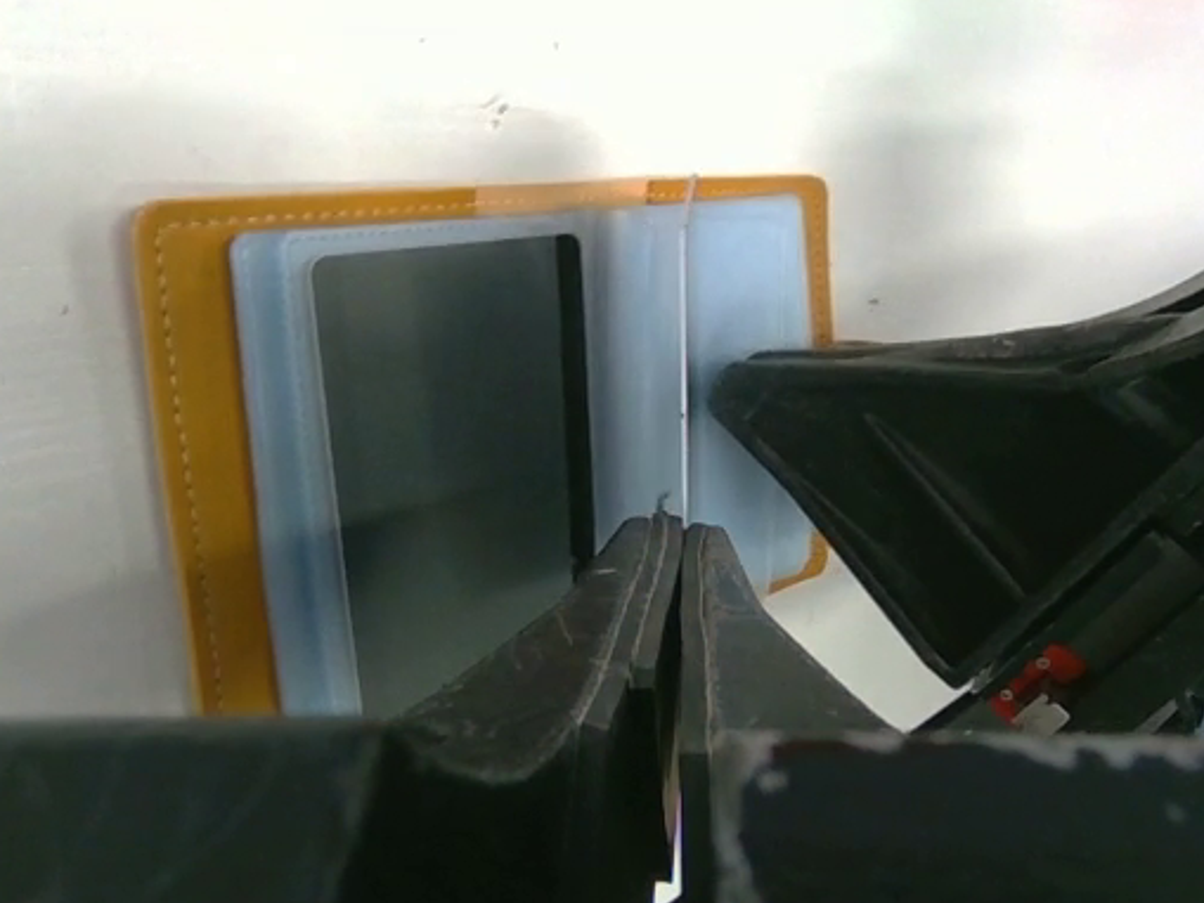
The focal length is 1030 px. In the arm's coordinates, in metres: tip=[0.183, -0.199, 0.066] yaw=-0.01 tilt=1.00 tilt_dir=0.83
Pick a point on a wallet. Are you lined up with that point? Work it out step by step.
Wallet: pixel (434, 353)
Going straight down, the gripper lands at: (478, 471)
Offset right in the image ~ -0.007 m
Offset up in the image ~ 0.022 m
Image right, in the arm's axes = (cos(yaw), sin(yaw)) = (cos(-0.01), sin(-0.01)) = (1.000, -0.010)
Image up, in the arm's axes = (-sin(yaw), cos(yaw)) = (0.010, 1.000)
Move = offset right * image right + offset up * image up = -0.007 * (1.000, -0.010) + 0.022 * (0.010, 1.000) = (-0.007, 0.022) m
Goal = tip + move = (0.183, -0.199) + (-0.007, 0.022) = (0.176, -0.177) m
Distance to move = sqrt((-0.007)**2 + 0.022**2) = 0.023 m
Lined up (within 0.02 m)? 0.023 >= 0.02, so no
